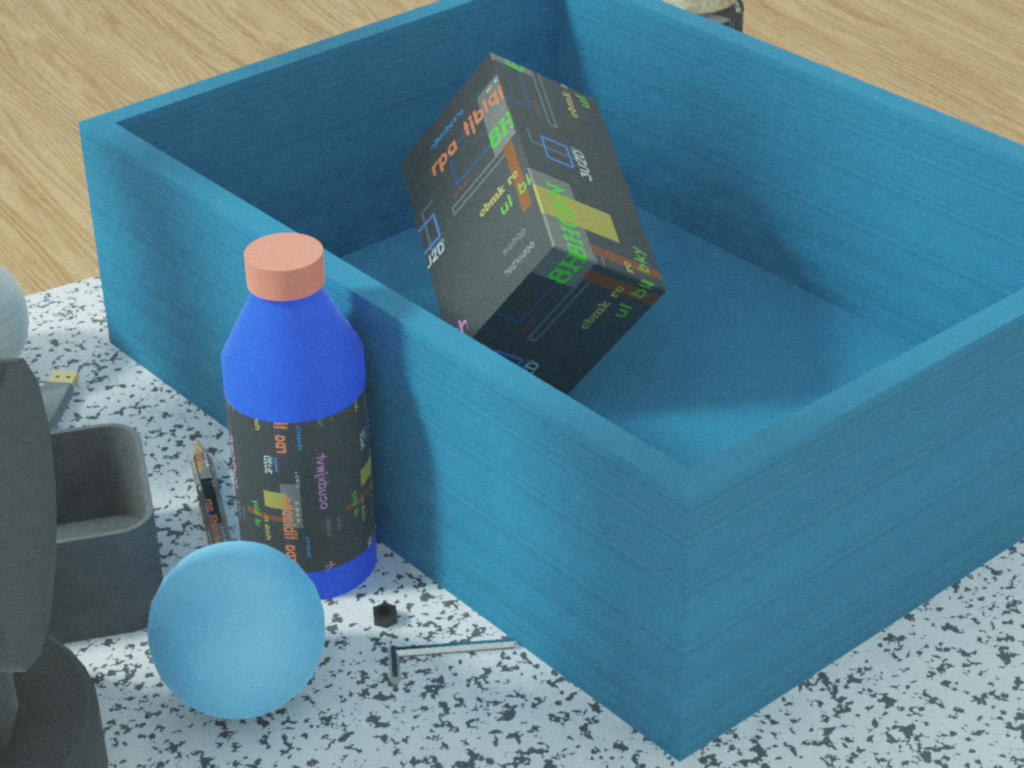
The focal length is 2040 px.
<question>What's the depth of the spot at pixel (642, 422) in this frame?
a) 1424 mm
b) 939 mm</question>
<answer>b)</answer>
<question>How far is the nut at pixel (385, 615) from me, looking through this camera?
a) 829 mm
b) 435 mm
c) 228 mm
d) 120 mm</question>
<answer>a)</answer>
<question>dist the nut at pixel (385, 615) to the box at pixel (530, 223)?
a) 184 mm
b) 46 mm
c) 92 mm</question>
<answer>a)</answer>
